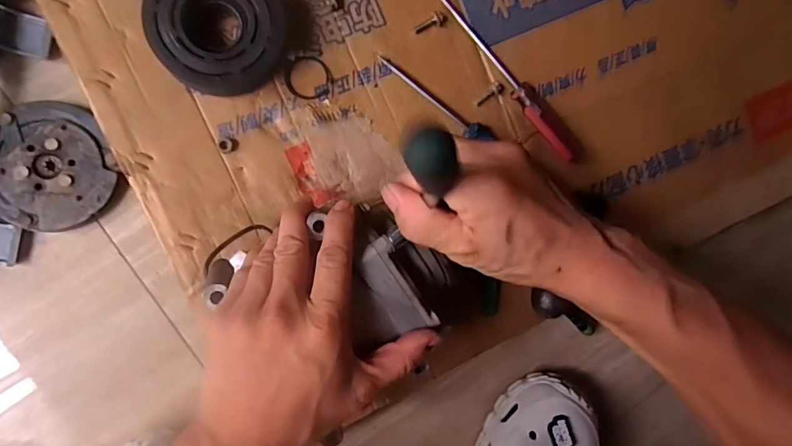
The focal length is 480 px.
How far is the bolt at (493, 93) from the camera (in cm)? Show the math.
Edges: (499, 82), (477, 107)
Actual size ≈ 3.0 cm
Size in pixels = sqrt((499 - 477)^2 + (107 - 82)^2) = 33 px
Depth = focal length * actual size / size in pixels = 480 * 3.0 / 33 = 43.6 cm
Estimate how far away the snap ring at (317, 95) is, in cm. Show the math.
Edges: (283, 77), (333, 77)
Actual size ≈ 4.4 cm
Size in pixels = 333 - 283 = 50 px
Depth = focal length * actual size / size in pixels = 480 * 4.4 / 50 = 42.2 cm
